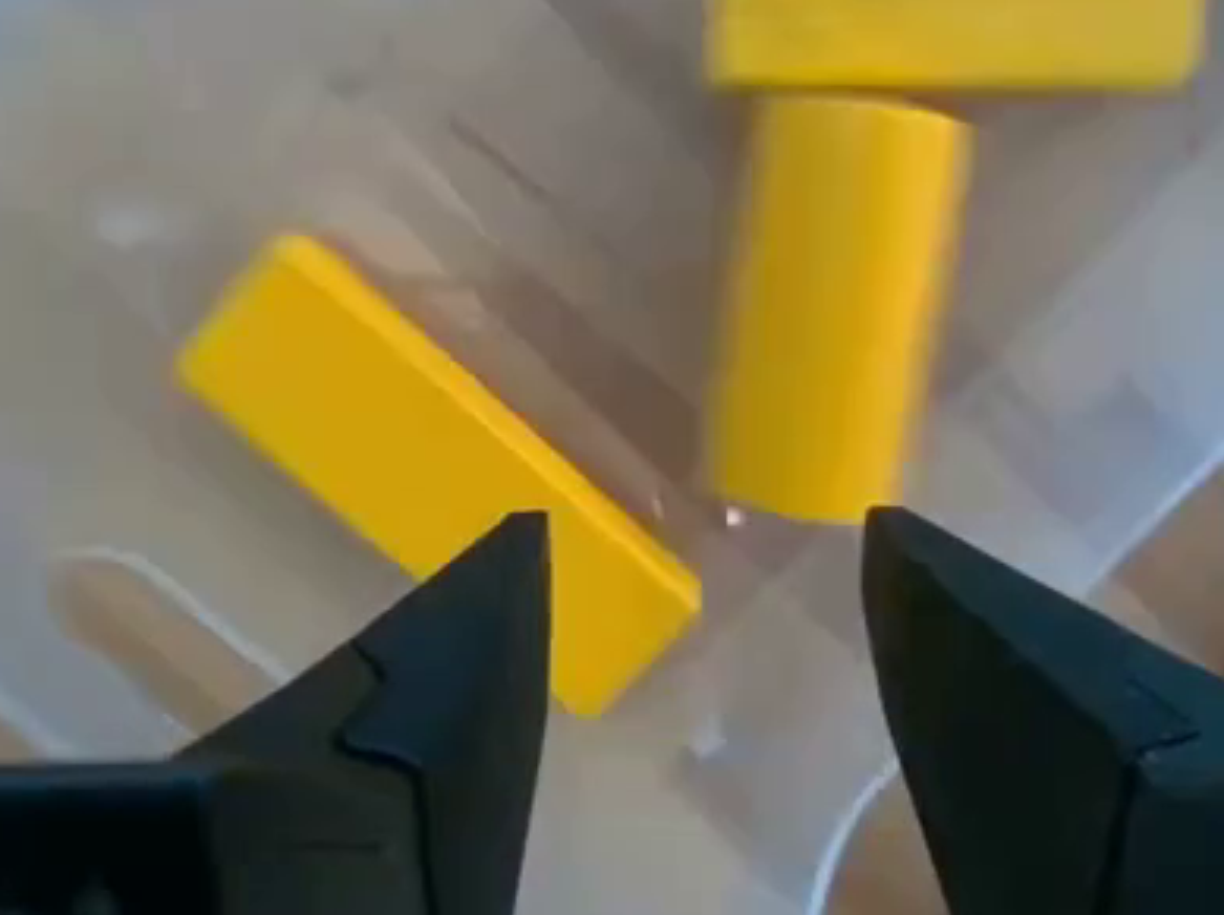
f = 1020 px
How long would the yellow cylinder be if I held it up to a ruler?

around 0.062 m

Depth estimate for the yellow cylinder, please.

around 0.149 m

How far should the jaws open to grab the yellow cylinder?

around 0.032 m

How far off is the yellow cylinder at (841,265) from the yellow bar at (309,363)?

around 0.083 m

